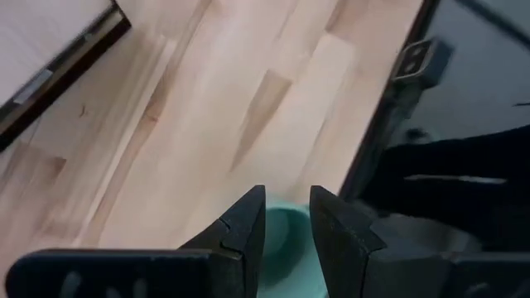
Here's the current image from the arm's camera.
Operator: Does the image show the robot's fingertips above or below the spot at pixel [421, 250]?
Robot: above
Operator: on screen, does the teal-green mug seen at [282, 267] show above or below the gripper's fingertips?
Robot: below
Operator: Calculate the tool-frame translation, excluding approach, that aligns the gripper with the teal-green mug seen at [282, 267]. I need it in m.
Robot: 0.006m right, 0.154m down
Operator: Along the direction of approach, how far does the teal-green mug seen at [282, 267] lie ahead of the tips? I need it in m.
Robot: 0.125m
